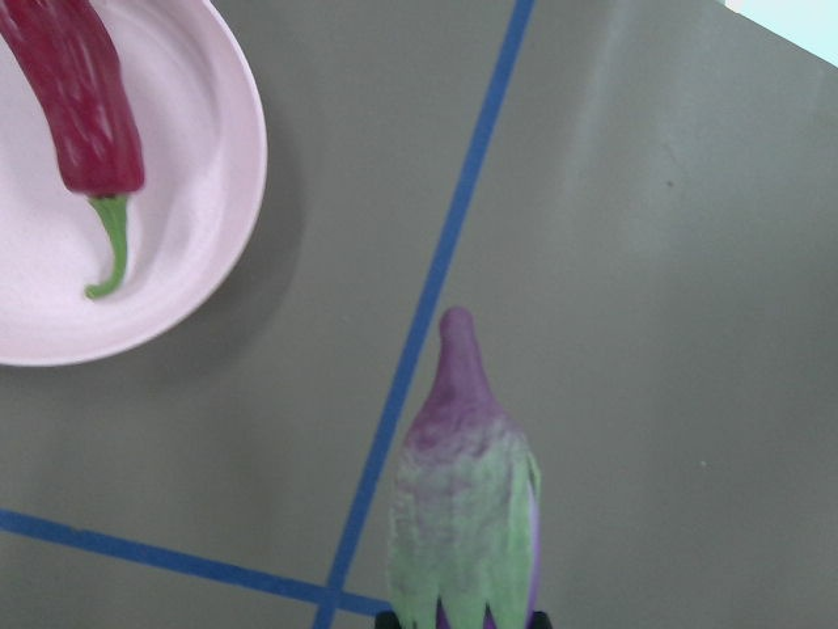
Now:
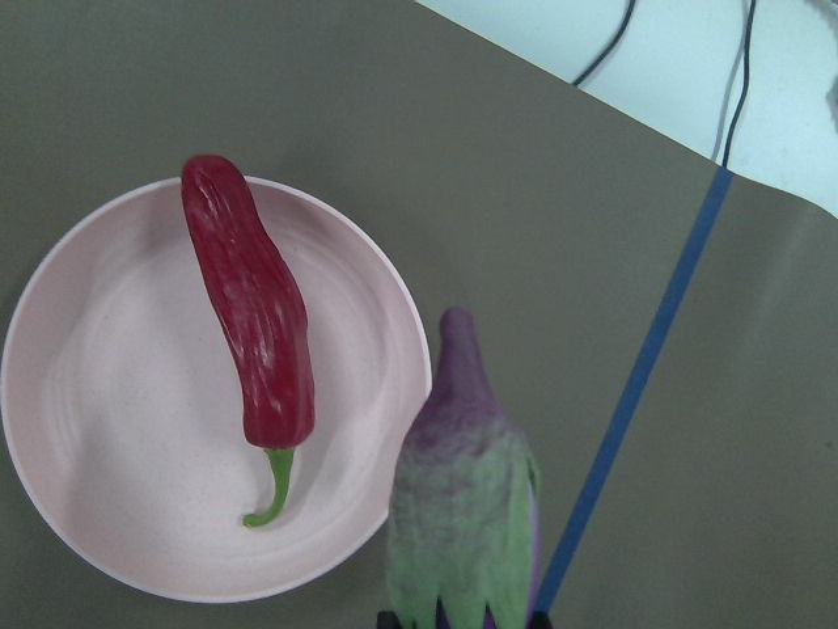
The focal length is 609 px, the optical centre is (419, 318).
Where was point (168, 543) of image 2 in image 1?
[4, 319]
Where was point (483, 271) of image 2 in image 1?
[315, 22]
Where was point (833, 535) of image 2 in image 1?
[675, 266]
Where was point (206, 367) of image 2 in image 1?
[20, 135]
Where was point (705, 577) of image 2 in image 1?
[561, 314]
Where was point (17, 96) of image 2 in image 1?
out of view
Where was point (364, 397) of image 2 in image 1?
[202, 158]
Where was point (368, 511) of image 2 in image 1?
[218, 266]
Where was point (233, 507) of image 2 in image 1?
[74, 282]
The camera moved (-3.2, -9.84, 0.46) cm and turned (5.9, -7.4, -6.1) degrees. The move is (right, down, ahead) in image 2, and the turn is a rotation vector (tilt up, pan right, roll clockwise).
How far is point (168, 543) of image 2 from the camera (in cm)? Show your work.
Match in image 1: (4, 319)
Lens distortion: small
Without the rotation = (4, 319) rotated by (-5.9, 7.4, 6.1) degrees = (109, 342)
Parallax in y = 342 - 543 = -201 px
Pixels from centre = 342 - 318 = 24 px
Depth = (focal length * move down - pixels from centre * move ahead) / parallax = (609 * (-9.84) - 24 * 0.46) / (-201) = (-5992.56 - 11.04) / (-201) = -6003.6 / (-201) = 29.9 cm
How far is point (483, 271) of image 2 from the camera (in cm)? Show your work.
Match in image 1: (315, 22)
Lens distortion: small
Without the rotation = (315, 22) rotated by (-5.9, 7.4, 6.1) degrees = (424, 94)
Parallax in y = 94 - 271 = -177 px
Pixels from centre = 94 - 318 = -224 px
Depth = (focal length * move down - pixels from centre * move ahead) / parallax = (609 * (-9.84) - (-224) * 0.46) / (-177) = (-5992.56 - (-103.04)) / (-177) = -5889.52 / (-177) = 33.3 cm
